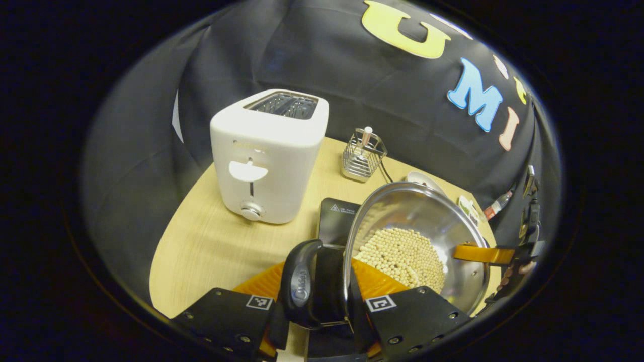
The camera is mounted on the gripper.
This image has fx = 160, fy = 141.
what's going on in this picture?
a robot gripper is holding a metal pan full of small pale beads or beans over a light wooden table with a white toaster, in front of a black cloth with colorful letters on it.
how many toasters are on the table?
just one
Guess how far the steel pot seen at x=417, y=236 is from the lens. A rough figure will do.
The camera sees the steel pot seen at x=417, y=236 at a depth of 220 mm.
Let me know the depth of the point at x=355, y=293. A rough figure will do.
From where the picture was taken, the point at x=355, y=293 is about 74 mm away.
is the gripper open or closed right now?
it's closed around the black handle of the pan.
